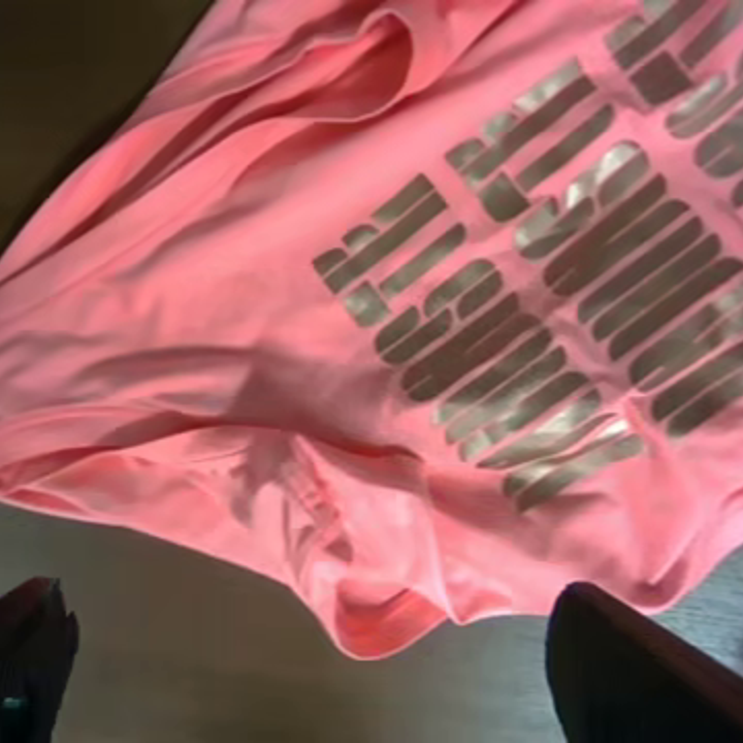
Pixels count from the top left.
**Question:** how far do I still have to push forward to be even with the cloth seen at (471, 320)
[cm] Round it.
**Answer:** 21 centimeters

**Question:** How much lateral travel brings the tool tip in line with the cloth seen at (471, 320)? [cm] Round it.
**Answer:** 7 centimeters to the right

